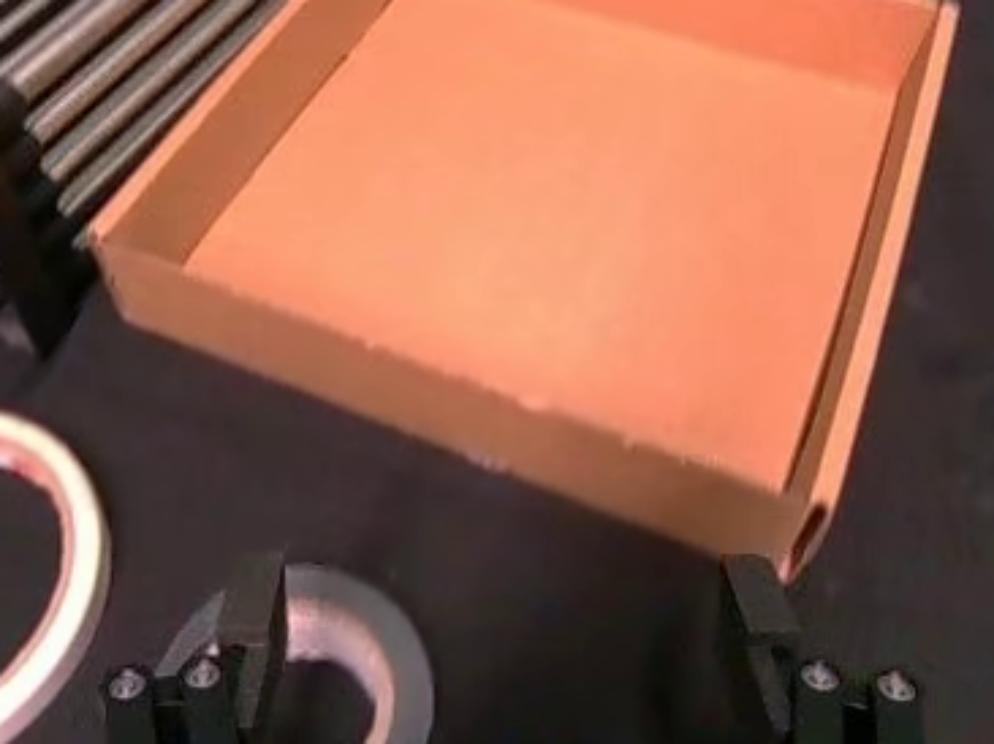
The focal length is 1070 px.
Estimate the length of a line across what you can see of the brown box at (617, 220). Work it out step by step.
Real span ≈ 20.1 cm
Opposite edges: (194, 111), (888, 291)
Span in the image = √((888 − 194)² + (291 − 111)²) = 717 px
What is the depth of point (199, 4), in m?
0.327
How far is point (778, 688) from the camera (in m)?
0.157
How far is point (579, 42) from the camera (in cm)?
40.0
